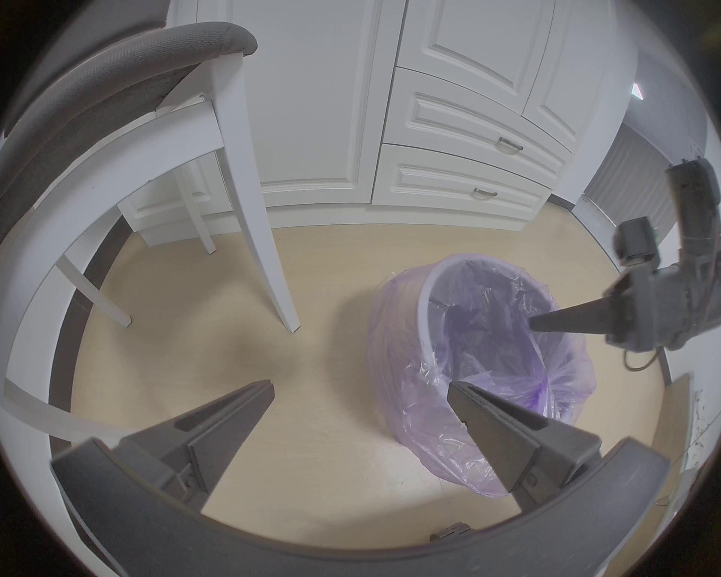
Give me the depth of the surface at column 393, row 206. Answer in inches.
22.9

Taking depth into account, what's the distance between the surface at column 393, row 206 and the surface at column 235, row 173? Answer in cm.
52.5

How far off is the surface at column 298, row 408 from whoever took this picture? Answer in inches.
12.1

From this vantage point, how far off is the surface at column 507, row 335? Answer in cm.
23.6

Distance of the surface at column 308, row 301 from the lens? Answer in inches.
17.2

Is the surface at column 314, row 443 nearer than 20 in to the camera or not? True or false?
True

